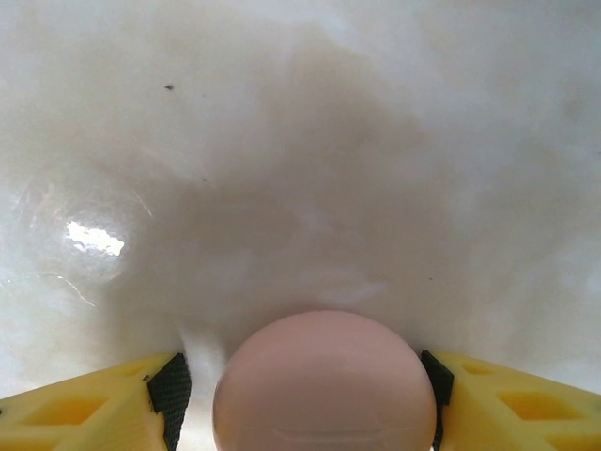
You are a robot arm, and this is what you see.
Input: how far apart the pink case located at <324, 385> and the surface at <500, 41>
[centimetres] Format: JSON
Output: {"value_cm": 7.4}
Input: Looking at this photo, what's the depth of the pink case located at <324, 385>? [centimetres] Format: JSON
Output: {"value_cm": 7.2}
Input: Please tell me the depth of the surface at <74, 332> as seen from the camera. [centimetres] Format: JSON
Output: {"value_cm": 8.6}
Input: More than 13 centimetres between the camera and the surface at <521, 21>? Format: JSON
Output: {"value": false}
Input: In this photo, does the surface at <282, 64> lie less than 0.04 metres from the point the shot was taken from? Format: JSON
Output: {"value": false}
